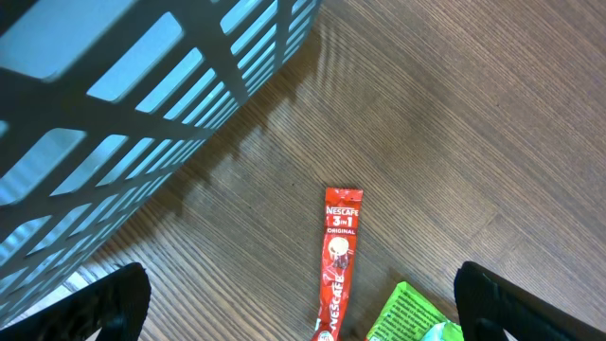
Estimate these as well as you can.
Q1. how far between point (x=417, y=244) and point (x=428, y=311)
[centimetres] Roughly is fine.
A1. 6 cm.

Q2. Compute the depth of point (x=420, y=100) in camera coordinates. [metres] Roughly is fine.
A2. 0.30 m.

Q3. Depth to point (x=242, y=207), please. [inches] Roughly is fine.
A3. 11 in.

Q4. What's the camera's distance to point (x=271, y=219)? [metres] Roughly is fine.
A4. 0.29 m.

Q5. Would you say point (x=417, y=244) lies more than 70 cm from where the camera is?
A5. No.

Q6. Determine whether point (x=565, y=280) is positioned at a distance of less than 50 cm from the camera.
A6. Yes.

